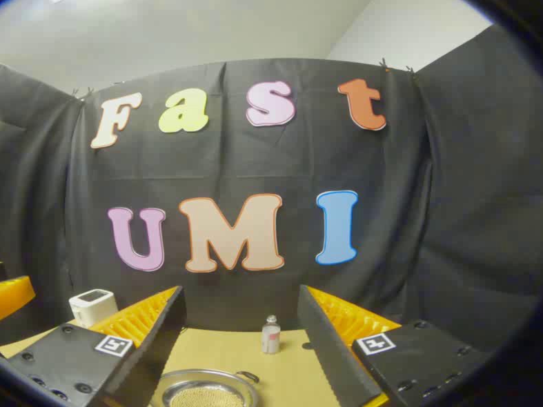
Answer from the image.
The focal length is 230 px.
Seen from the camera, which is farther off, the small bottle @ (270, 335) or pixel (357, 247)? Pixel (357, 247).
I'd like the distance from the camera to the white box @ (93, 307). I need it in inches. 21.6 in.
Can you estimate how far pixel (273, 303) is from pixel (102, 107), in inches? 53.5 in.
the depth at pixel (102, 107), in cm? 81.2 cm.
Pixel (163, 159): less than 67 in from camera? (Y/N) Y.
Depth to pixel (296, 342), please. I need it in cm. 70.4 cm.
